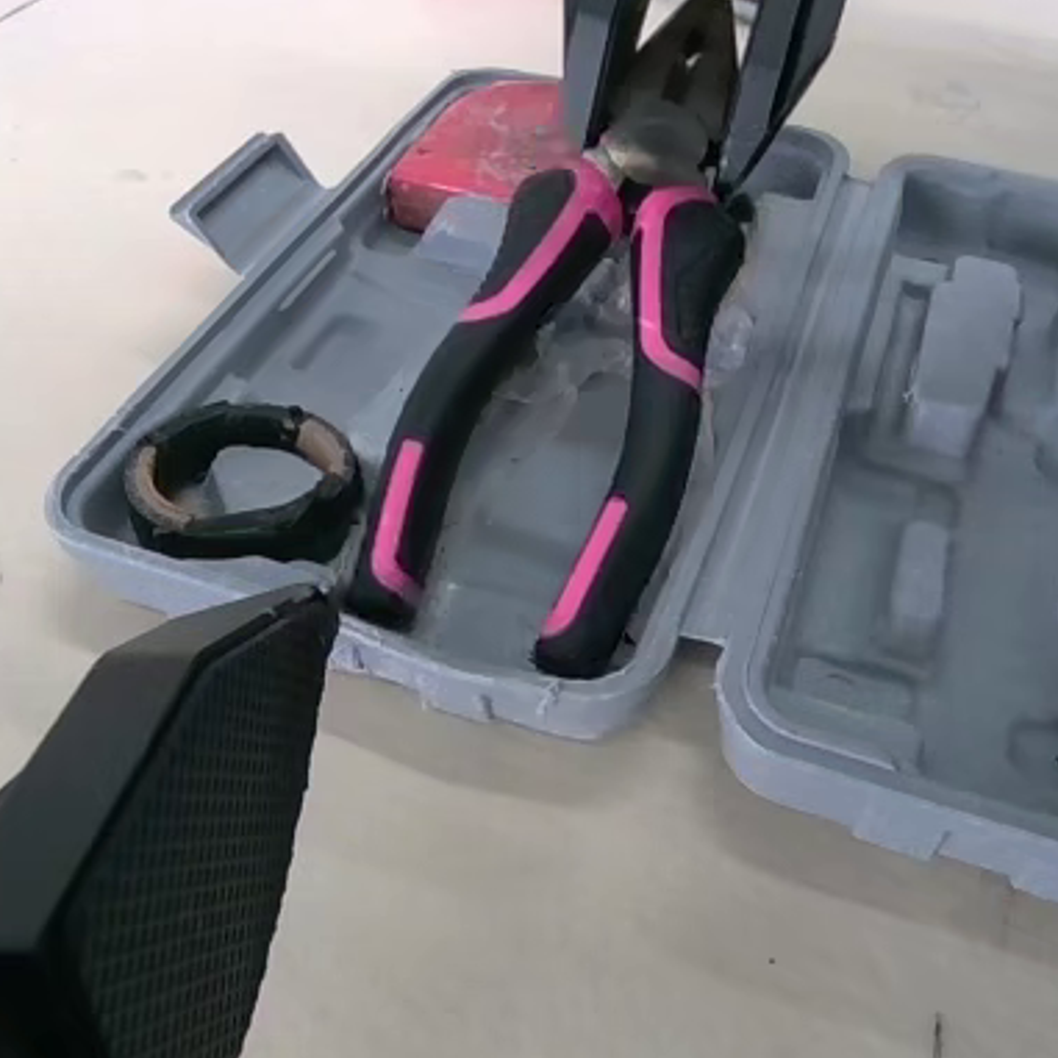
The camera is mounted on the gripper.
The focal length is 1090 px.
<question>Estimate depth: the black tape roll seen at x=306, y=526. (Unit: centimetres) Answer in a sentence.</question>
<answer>The black tape roll seen at x=306, y=526 sits 20.4 centimetres from the camera.</answer>
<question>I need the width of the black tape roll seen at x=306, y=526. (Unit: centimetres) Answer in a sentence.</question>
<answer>The width of the black tape roll seen at x=306, y=526 is 4.4 centimetres.</answer>
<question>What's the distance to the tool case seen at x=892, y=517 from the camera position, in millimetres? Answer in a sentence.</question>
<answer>From where the picture was taken, the tool case seen at x=892, y=517 is about 221 millimetres away.</answer>
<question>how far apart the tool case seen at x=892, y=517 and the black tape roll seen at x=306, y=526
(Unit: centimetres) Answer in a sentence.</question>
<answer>As the crow flies, the tool case seen at x=892, y=517 to the black tape roll seen at x=306, y=526 is 11.5 centimetres.</answer>
